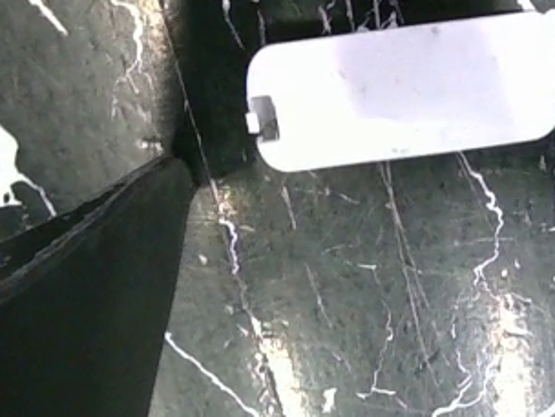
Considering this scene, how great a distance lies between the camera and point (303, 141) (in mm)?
142

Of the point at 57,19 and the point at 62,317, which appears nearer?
the point at 62,317

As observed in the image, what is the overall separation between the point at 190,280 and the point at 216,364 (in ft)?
0.086

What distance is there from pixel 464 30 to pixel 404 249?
5.4 centimetres

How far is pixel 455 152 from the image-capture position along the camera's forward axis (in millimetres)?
148

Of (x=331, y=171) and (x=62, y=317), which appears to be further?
(x=331, y=171)

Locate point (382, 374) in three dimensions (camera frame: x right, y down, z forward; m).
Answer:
(0.027, 0.041, 0.184)

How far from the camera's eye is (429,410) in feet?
0.620

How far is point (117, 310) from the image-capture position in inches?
4.54

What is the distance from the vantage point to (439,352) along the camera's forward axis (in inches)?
7.01

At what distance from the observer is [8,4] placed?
0.469 ft

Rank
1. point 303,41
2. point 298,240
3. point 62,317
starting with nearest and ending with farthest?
point 62,317 < point 303,41 < point 298,240

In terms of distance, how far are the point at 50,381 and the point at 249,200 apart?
74 millimetres

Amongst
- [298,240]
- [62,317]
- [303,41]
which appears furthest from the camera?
[298,240]

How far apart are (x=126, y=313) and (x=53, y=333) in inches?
0.96

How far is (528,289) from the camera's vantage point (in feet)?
0.542

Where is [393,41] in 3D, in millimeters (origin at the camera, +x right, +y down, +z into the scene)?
(22, -32, 133)

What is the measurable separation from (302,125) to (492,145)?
0.040m

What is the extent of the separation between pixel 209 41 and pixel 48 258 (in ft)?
0.174

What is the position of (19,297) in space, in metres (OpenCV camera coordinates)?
(-0.031, 0.011, 0.096)

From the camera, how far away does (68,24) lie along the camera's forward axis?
0.472 feet

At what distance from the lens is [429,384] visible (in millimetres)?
184
